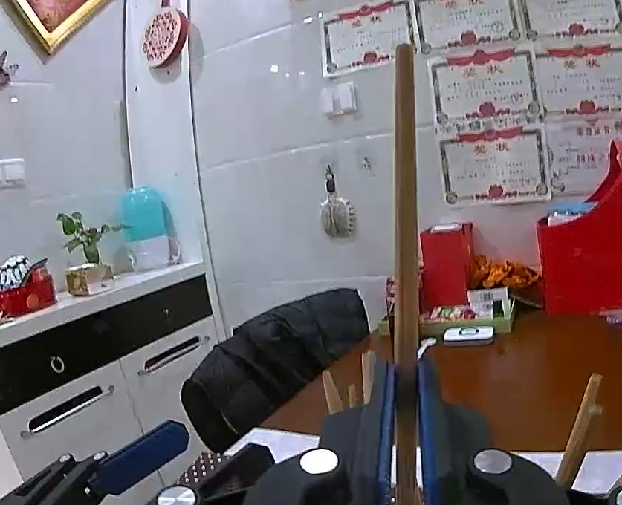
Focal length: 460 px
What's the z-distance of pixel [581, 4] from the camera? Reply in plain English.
About 0.89 m.
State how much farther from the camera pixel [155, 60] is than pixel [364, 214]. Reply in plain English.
Around 0.21 m, I think.
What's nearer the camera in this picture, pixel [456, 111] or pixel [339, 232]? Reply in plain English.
Going with pixel [456, 111].
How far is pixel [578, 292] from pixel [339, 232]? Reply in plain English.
The distance is about 0.69 m.
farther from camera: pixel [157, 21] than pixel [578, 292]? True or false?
true
